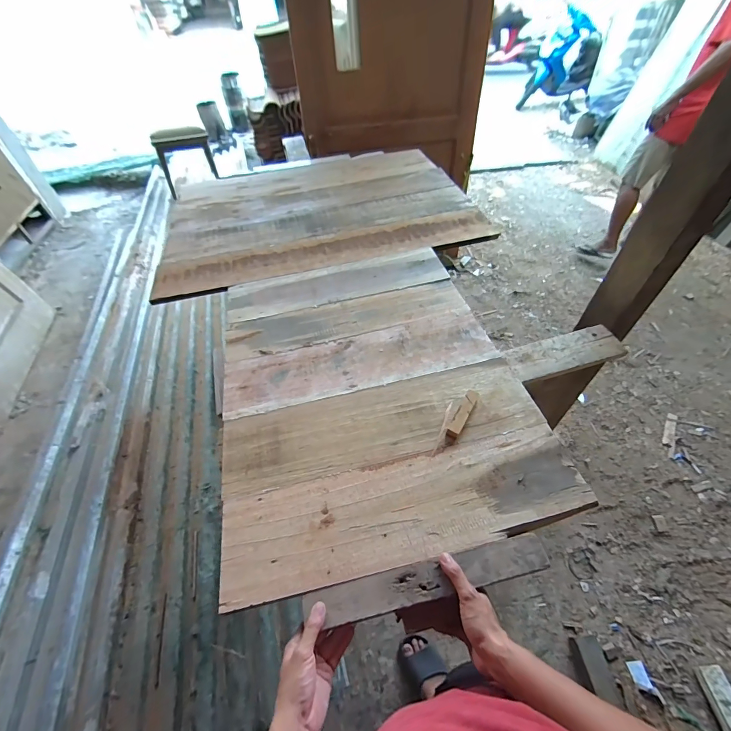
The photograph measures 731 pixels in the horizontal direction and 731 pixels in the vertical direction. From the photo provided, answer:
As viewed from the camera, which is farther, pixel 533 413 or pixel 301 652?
pixel 533 413

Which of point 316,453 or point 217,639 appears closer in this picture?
point 316,453

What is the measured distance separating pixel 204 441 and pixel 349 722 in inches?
42.43

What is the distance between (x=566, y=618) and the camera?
4.014ft

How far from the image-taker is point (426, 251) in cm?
113.7

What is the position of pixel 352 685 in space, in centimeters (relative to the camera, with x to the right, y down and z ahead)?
(-4.3, 104.0, 114.2)

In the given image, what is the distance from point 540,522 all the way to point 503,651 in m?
0.210

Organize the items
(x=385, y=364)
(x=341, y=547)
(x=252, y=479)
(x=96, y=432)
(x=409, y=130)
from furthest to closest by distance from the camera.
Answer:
(x=409, y=130)
(x=96, y=432)
(x=385, y=364)
(x=252, y=479)
(x=341, y=547)

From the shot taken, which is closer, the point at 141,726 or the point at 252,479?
the point at 252,479

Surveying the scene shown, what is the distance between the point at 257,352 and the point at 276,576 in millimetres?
519

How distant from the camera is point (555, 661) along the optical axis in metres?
1.165

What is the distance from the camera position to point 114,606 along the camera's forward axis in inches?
40.92

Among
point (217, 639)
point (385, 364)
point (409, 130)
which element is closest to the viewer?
point (385, 364)

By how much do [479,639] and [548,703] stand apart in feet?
0.312

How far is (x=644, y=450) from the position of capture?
153.4cm

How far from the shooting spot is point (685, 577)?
125.5 centimetres

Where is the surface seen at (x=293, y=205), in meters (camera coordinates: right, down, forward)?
(-0.293, -0.648, 1.423)

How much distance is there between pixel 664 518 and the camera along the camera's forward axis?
137.7 cm

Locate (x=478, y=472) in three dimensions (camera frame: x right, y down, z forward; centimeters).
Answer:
(21.4, 20.3, 66.8)

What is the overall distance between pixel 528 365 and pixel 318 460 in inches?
23.11

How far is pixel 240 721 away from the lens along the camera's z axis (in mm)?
920

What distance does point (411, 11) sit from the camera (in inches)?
68.44

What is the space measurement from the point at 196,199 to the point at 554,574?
81.05 inches
